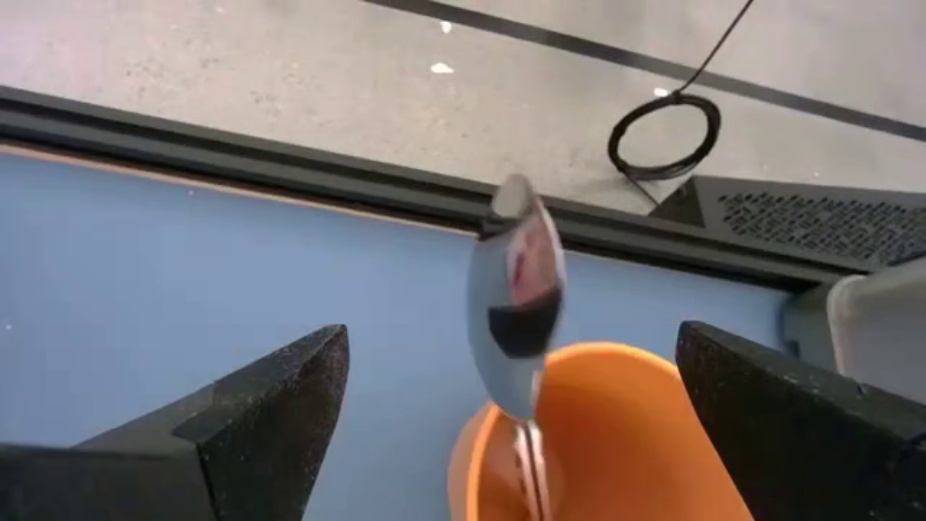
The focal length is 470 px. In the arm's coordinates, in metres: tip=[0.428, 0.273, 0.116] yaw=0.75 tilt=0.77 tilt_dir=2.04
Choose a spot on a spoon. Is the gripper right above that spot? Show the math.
Spoon: pixel (531, 297)
Going straight down, the gripper lands at: (510, 345)
Error right in the picture ≈ -0.006 m (measured parallel to the ground, though from here the point appears right of the landing spot)
Error up in the picture ≈ 0.003 m
Picture right, in the arm's axes = (cos(yaw), sin(yaw)) = (cos(0.75), sin(0.75)) = (0.732, 0.682)
Picture up, in the arm's axes = (-sin(yaw), cos(yaw)) = (-0.682, 0.732)
Move = error right × picture right + error up × picture up = -0.006 × (0.732, 0.682) + 0.003 × (-0.682, 0.732) = (-0.006, -0.002) m
Goal = tip + move = (0.428, 0.273) + (-0.006, -0.002) = (0.422, 0.271) m
Length of the move = √((-0.006)² + (-0.002)²) = 0.006 m
Lined up (within 0.02 m)? 0.006 < 0.02, so yes
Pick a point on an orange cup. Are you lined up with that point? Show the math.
Orange cup: pixel (634, 465)
Going straight down, the gripper lands at: (510, 345)
Error right in the picture ≈ 0.060 m
Error up in the picture ≈ -0.028 m
Picture right, in the arm's axes = (cos(yaw), sin(yaw)) = (cos(0.75), sin(0.75)) = (0.732, 0.682)
Picture up, in the arm's axes = (-sin(yaw), cos(yaw)) = (-0.682, 0.732)
Move = error right × picture right + error up × picture up = 0.060 × (0.732, 0.682) + (-0.028) × (-0.682, 0.732) = (0.063, 0.020) m
Goal = tip + move = (0.428, 0.273) + (0.063, 0.020) = (0.491, 0.293) m
Length of the move = √(0.063² + 0.020²) = 0.066 m
Lined up (within 0.02 m)? 0.066 ≥ 0.02, so no
